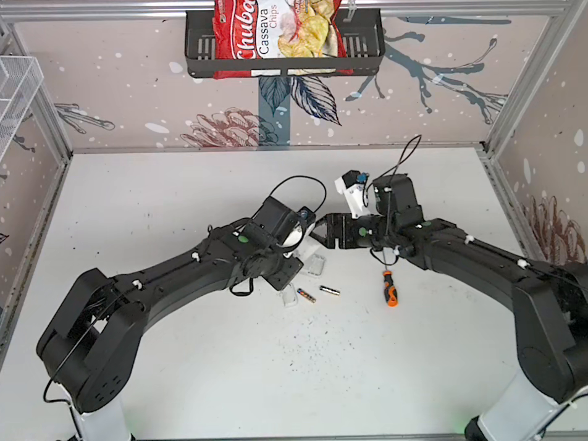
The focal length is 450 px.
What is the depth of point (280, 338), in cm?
89.7
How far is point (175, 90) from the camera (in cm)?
112.8
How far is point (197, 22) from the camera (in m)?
0.940
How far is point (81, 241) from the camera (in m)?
1.064
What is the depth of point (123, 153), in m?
1.242
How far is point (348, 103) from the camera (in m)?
1.183
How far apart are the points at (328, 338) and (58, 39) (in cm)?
87.6
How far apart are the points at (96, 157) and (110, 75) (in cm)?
26.1
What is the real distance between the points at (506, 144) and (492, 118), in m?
0.081
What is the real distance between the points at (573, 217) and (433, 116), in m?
0.407
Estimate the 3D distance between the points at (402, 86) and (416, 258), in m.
0.600
